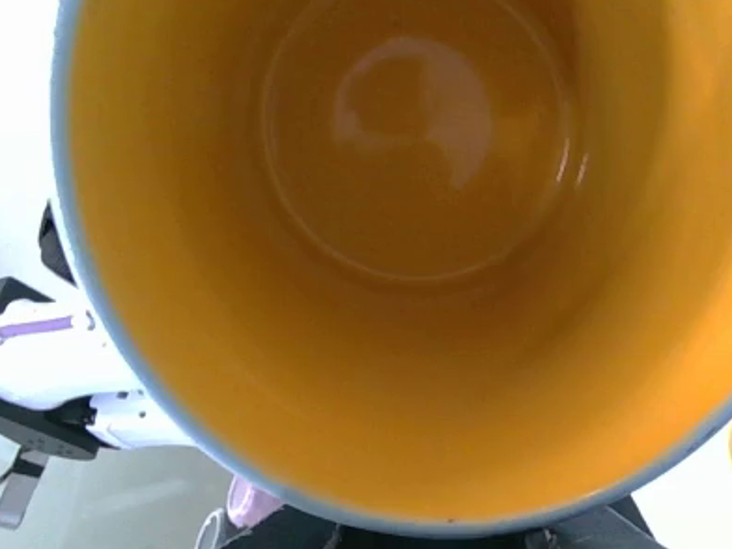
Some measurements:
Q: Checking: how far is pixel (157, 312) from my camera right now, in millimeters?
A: 87 mm
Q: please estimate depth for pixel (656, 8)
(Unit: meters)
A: 0.100 m
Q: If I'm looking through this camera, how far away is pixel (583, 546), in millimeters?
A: 76 mm
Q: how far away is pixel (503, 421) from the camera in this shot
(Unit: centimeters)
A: 9.5 cm
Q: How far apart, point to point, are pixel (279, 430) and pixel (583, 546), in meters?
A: 0.038 m
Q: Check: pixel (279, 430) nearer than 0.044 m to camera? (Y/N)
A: N
